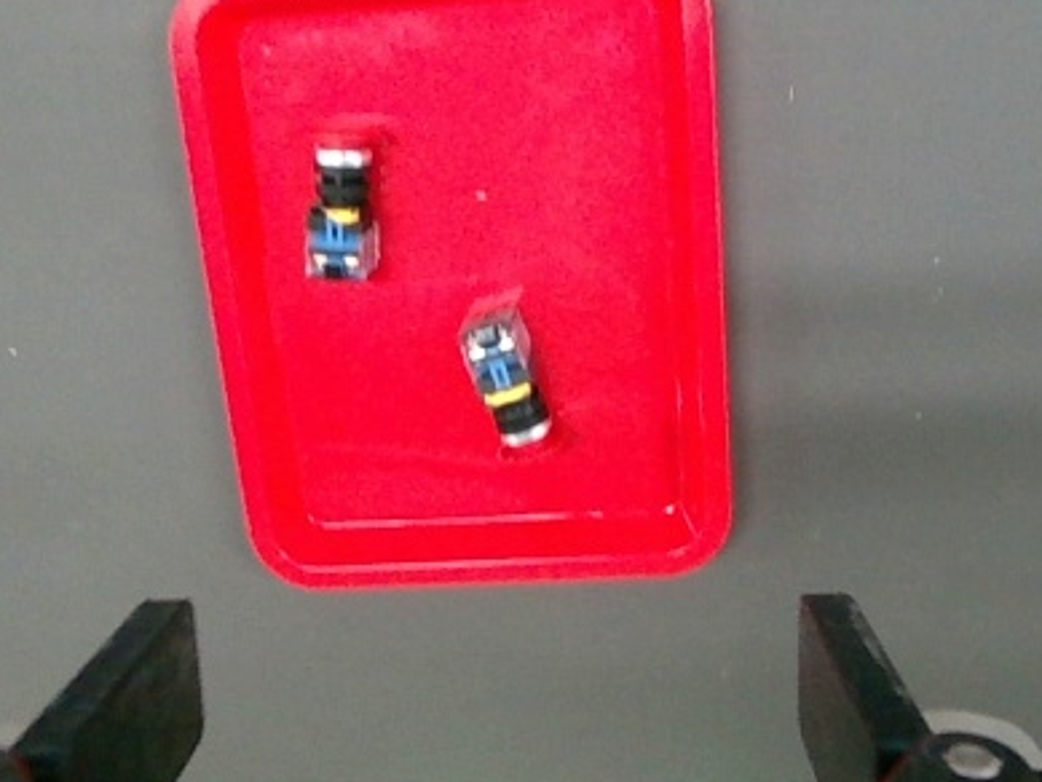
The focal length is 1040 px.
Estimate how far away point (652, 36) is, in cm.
52.4
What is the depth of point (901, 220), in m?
0.540
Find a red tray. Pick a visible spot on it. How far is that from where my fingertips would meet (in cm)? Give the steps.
Where the fingertips would meet: pixel (503, 666), depth ≈ 16.4 cm
Red tray: pixel (526, 87), depth ≈ 53.4 cm
Ahead = object depth − fingertip depth = 53.4 − 16.4 = 37.0 cm
Right of the fingertips ≈ -1.1 cm
Down from the fingertips ≈ -15.8 cm
Total distance = √(ahead² + right² + down²) = √(37.0² + (-1.1)² + (-15.8)²) = 40.2 cm
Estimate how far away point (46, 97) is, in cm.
54.9
